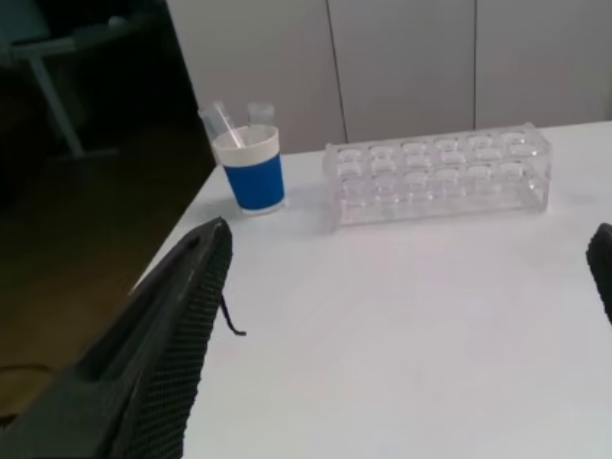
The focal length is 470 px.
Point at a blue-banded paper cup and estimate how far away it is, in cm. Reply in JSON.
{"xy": [250, 162], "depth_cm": 53.4}
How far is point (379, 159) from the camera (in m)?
0.515
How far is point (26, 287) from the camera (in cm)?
198.4
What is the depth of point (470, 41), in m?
1.295
